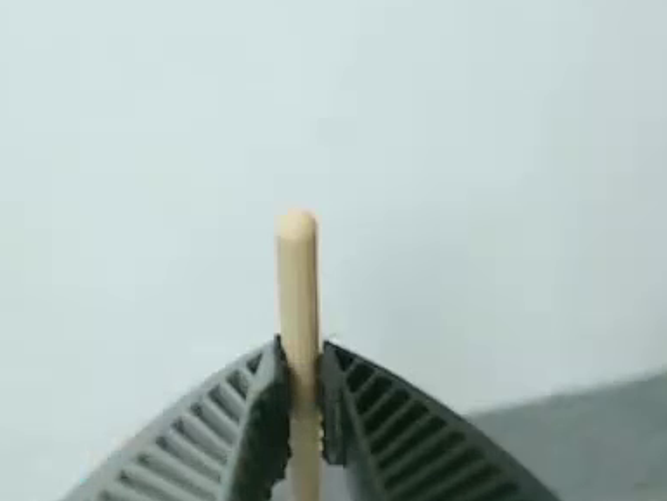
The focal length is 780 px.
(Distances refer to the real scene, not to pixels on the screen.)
The segment joining pixel (454, 151) and pixel (25, 141) has a length of 26.4 centimetres.
The depth of pixel (454, 151) is 50.9 centimetres.
Of pixel (323, 278) and pixel (25, 141), the lower depth value goes to pixel (25, 141).
The picture puts pixel (362, 370) at a depth of 12.4 centimetres.
By my estimate, pixel (423, 162) is 51.0 centimetres from the camera.
The estimated depth of pixel (388, 493) from the camera is 9.5 centimetres.
